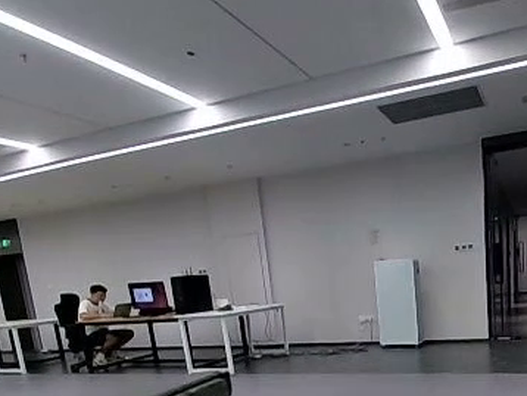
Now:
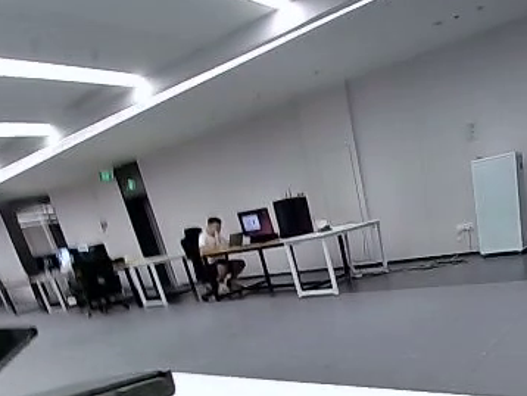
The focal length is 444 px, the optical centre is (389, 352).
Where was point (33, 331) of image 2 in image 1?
out of view
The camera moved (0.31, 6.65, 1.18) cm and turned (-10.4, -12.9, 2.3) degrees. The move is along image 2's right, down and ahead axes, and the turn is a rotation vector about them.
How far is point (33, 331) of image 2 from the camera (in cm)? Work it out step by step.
In image 1: out of view, so can't triangulate
Estimated depth ≈ 27.5 cm
